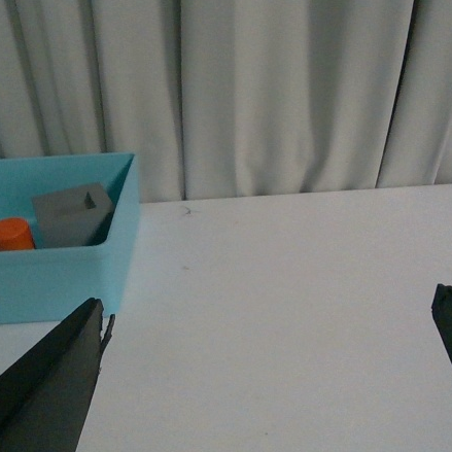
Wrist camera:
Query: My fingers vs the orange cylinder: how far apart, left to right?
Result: 24.4cm to the left.
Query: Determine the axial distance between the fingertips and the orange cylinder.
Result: 30.5cm.
